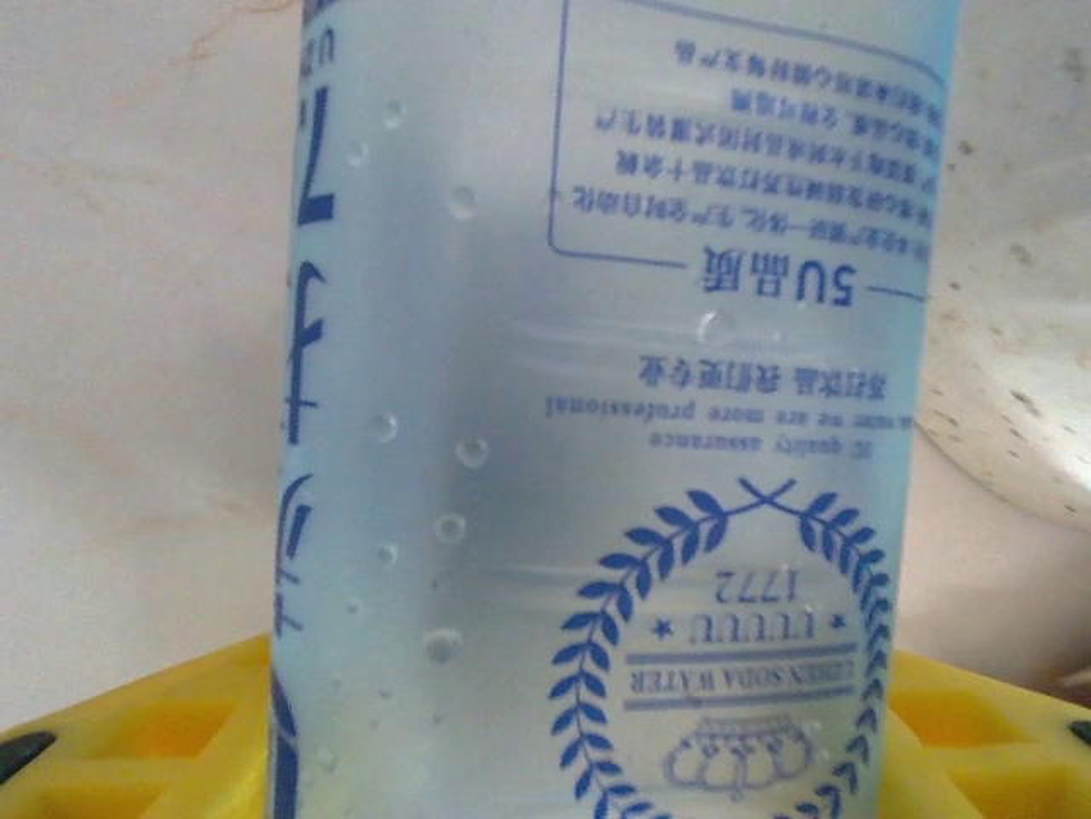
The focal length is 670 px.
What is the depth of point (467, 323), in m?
0.050
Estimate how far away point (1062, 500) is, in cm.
12.7
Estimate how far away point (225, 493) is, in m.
0.099
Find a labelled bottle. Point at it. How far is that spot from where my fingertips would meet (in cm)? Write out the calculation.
Where the fingertips would meet: pixel (557, 658), depth ≈ 9.4 cm
Labelled bottle: pixel (611, 248), depth ≈ 5.1 cm
Forward = object depth − fingertip depth = 5.1 − 9.4 = -4.3 cm
Right of the fingertips ≈ 0.3 cm
Down from the fingertips ≈ -4.7 cm
Straight-line distance = √(forward² + right² + down²) = √((-4.3)² + 0.3² + (-4.7)²) = 6.4 cm
